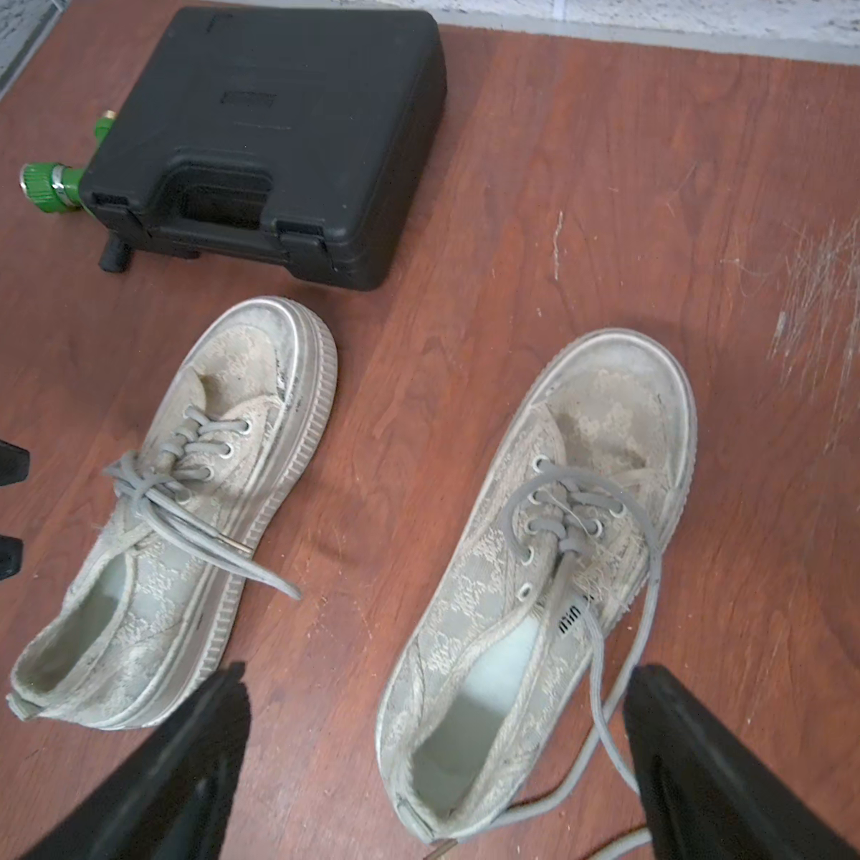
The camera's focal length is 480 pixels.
gripper advance to level with the black plastic case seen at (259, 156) ... 29 cm.
the black plastic case side-to-side offset from the gripper axis ... 12 cm left.
the black plastic case vertical misalignment, end effector frame ... 9 cm up.
